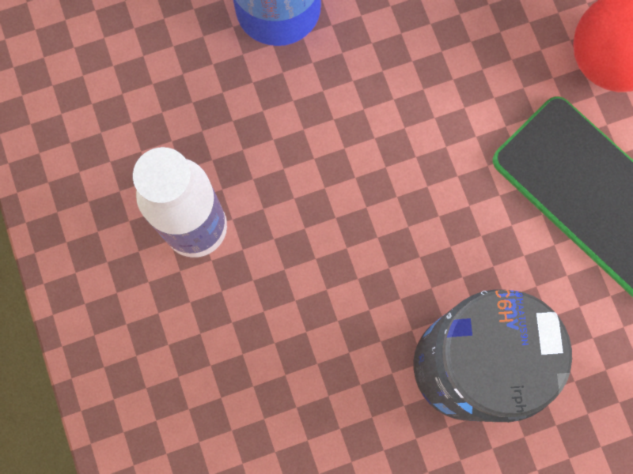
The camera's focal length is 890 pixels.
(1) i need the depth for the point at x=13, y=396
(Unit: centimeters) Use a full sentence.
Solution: The estimated depth of the point at x=13, y=396 from the camera is 112 centimeters.
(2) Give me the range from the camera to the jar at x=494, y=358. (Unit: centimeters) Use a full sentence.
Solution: From where the picture was taken, the jar at x=494, y=358 is about 44 centimeters away.
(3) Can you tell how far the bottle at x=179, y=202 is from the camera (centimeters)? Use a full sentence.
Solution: The distance from the camera to the bottle at x=179, y=202 is 47 centimeters.
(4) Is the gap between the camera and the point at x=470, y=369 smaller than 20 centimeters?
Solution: no
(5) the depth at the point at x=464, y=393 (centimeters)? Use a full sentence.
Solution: The point at x=464, y=393 has a depth from the camera of 44 centimeters.
